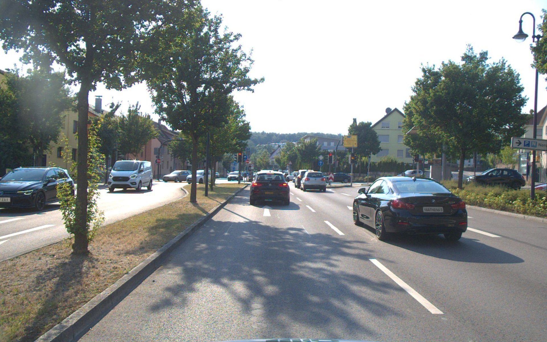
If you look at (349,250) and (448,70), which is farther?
(448,70)

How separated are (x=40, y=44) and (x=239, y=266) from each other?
417 centimetres

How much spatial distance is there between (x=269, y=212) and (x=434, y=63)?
15.6 meters

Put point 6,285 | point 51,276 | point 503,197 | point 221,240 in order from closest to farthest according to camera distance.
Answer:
point 6,285 < point 51,276 < point 221,240 < point 503,197

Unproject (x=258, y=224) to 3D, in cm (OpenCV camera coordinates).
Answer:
(-54, 150, 1301)

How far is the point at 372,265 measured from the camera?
7.47 m

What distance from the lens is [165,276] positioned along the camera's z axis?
665 cm

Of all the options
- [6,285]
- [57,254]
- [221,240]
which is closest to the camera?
[6,285]

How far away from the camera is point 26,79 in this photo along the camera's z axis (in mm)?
29256

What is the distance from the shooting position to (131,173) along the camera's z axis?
3000cm

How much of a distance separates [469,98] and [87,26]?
21862 mm

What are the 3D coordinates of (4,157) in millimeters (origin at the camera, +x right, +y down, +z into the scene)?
(-20580, -788, 34595)

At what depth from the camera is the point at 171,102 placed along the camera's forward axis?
16.9 meters

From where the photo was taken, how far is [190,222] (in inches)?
465

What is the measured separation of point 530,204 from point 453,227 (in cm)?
833

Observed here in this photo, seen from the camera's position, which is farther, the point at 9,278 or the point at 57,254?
the point at 57,254

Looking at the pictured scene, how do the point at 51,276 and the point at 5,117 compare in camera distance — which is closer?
the point at 51,276

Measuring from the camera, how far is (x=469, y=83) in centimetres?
2379

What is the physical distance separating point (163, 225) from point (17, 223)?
470 centimetres

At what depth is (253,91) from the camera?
18.7 m

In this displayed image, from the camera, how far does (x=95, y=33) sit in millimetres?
5992

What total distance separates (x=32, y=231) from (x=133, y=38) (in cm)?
661

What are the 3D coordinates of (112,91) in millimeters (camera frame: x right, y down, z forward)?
(-2840, -1259, 7896)
